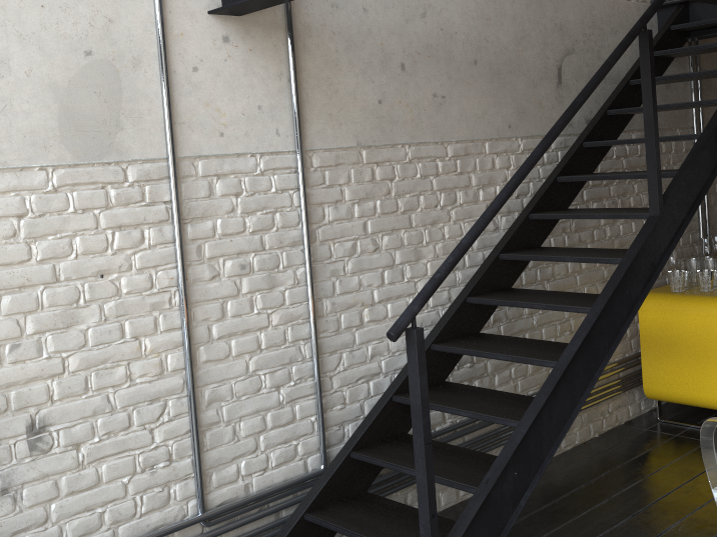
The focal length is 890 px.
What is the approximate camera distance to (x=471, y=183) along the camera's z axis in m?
4.30

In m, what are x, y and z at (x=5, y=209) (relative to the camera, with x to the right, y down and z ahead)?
(-1.11, -0.19, 2.85)

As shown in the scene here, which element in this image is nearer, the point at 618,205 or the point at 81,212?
the point at 81,212

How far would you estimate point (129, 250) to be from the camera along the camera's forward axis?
314 centimetres

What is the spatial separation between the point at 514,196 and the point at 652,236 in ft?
3.16

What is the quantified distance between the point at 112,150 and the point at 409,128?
144cm

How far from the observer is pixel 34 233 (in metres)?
2.91

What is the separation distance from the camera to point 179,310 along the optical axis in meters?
3.29

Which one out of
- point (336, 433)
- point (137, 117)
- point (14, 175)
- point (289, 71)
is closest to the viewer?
point (14, 175)

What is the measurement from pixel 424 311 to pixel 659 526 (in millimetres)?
1370

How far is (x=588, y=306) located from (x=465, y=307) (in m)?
0.63

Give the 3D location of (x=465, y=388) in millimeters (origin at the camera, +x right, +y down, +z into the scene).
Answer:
(442, 494, 3701)

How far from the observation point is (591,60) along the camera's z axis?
4922 mm

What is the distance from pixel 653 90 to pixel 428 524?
6.63ft

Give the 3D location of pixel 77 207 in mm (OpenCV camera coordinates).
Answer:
(-936, -206, 3003)

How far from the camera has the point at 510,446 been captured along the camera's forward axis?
3119 mm

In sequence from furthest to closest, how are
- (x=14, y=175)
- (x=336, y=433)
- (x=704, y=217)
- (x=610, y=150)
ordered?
1. (x=704, y=217)
2. (x=610, y=150)
3. (x=336, y=433)
4. (x=14, y=175)

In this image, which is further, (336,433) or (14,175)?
(336,433)

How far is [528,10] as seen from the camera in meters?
4.53

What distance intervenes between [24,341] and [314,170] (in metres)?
1.32

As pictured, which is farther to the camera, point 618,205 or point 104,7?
point 618,205

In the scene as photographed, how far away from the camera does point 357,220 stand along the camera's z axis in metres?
3.83

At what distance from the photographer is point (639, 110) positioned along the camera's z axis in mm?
4509
